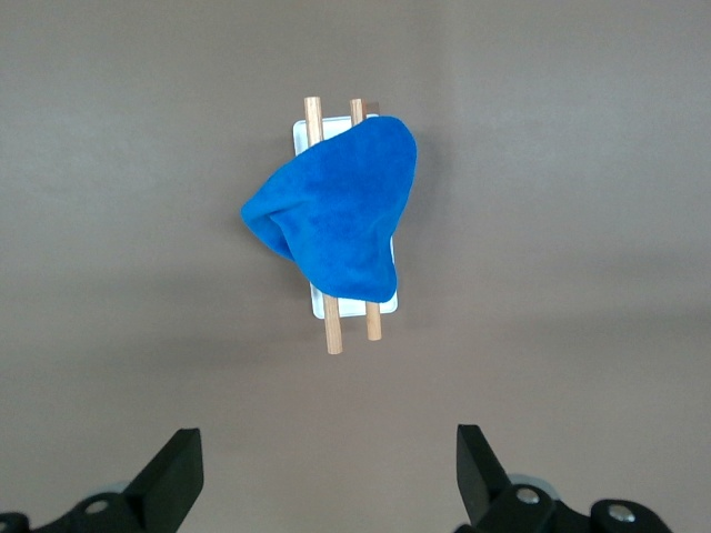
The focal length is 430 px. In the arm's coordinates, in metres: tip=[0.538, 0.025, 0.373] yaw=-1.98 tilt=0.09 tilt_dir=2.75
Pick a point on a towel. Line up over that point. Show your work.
Towel: at (327, 211)
Going straight down, the gripper lands at: (347, 289)
Error right in the image ≈ -0.017 m
Error up in the image ≈ 0.074 m
Image right, in the arm's axes = (cos(yaw), sin(yaw)) = (cos(-1.98), sin(-1.98)) = (-0.398, -0.917)
Image up, in the arm's axes = (-sin(yaw), cos(yaw)) = (0.917, -0.398)
Move = error right × image right + error up × image up = -0.017 × (-0.398, -0.917) + 0.074 × (0.917, -0.398) = (0.075, -0.014) m
Target = tip + move = (0.538, 0.025) + (0.075, -0.014) = (0.613, 0.011) m
Distance to move = √(0.075² + (-0.014)²) = 0.076 m
Lined up before the move (within 0.02 m)? 0.076 ≥ 0.02, so no
